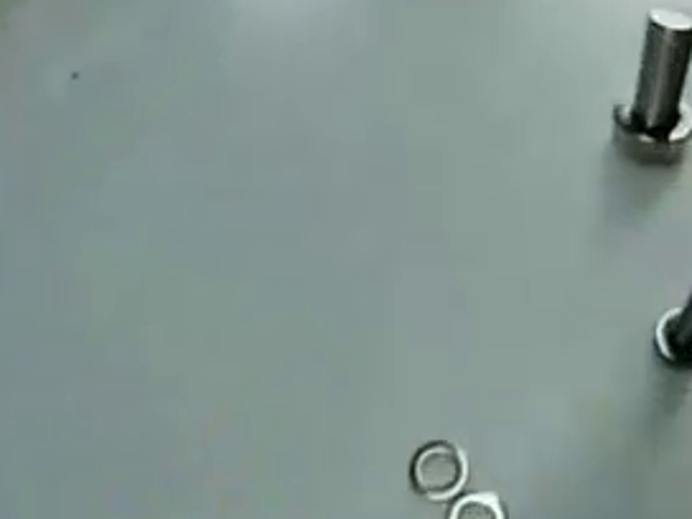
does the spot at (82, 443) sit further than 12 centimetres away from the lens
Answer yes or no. Yes.
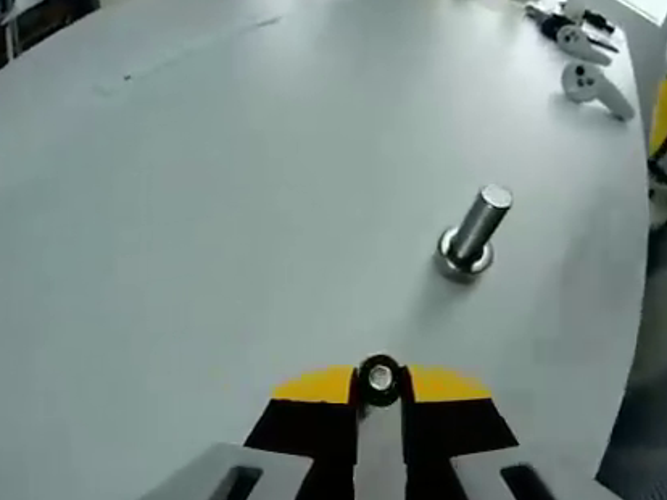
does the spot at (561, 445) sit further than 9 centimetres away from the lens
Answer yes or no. Yes.
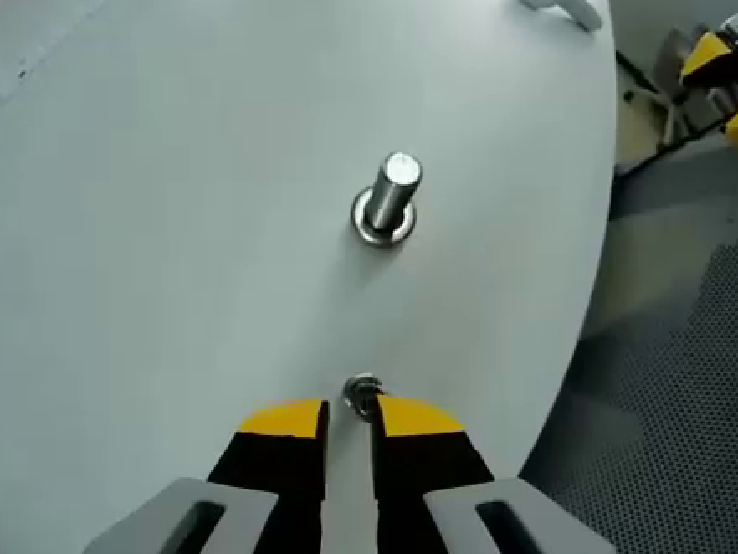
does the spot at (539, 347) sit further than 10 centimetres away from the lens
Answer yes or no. Yes.
